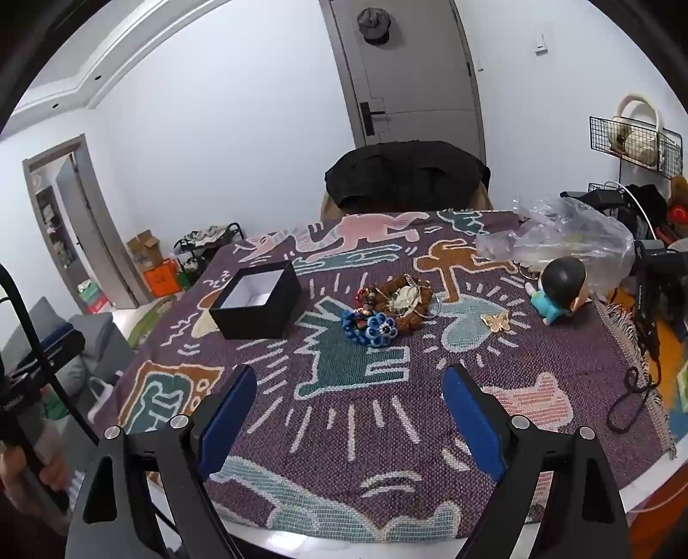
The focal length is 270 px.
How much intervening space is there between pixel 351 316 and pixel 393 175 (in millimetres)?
564

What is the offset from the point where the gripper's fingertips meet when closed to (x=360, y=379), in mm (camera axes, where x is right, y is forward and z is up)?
(13, 153, -56)

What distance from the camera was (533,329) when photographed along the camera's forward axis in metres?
0.27

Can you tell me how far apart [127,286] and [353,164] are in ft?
9.59

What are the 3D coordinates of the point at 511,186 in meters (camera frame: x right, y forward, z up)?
(0.941, 1.220, 0.629)

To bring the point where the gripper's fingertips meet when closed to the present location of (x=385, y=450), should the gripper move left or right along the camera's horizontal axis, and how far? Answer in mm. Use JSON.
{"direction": "right", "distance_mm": 33}

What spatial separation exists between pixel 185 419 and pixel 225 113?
6.906 feet

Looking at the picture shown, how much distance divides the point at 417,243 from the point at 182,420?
50.2 centimetres

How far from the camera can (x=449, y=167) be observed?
657 mm

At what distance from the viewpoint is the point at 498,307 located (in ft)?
1.05

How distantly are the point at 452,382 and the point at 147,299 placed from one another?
3151mm

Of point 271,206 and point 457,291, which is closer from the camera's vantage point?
point 457,291

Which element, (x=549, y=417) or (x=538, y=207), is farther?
(x=538, y=207)

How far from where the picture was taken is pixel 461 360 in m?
0.27

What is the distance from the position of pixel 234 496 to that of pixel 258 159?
1969 millimetres

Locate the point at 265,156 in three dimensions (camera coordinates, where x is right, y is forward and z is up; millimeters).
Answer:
(-594, 1649, 1000)

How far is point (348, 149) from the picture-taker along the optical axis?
159.9 centimetres

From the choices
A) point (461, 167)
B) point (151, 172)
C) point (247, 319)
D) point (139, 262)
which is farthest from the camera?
point (139, 262)

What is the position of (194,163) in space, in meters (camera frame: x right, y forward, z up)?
(-1.226, 1.661, 1.061)

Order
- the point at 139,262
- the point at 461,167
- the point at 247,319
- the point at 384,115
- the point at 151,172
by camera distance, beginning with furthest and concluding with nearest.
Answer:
the point at 139,262 → the point at 151,172 → the point at 384,115 → the point at 461,167 → the point at 247,319

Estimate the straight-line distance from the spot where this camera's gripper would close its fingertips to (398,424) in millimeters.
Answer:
141

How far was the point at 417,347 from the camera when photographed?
30.2cm

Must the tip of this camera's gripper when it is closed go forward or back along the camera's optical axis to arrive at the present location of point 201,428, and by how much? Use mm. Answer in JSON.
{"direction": "back", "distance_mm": 67}

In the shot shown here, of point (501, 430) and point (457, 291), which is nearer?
point (501, 430)

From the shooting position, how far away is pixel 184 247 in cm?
186.8

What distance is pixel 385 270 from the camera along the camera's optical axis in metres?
0.45

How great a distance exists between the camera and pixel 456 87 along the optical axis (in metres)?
1.23
